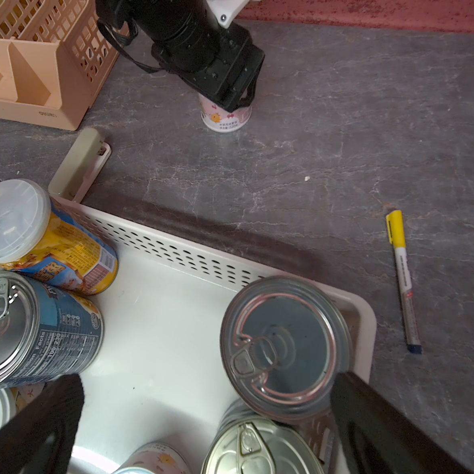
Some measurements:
The metal-topped can located at <286, 340>, relative to the gripper: left side or right side?
Right.
How far in front of the tool tip does the yellow-capped pen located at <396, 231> sit along the approach axis, ignoring sideways offset?
~8.2in.
Estimate how far the yellow-capped pen sits to the left or right of the gripper tips.
8.3in right.
Along the viewing direction, how far away is the metal-topped can located at <286, 340>?
~7.2in.
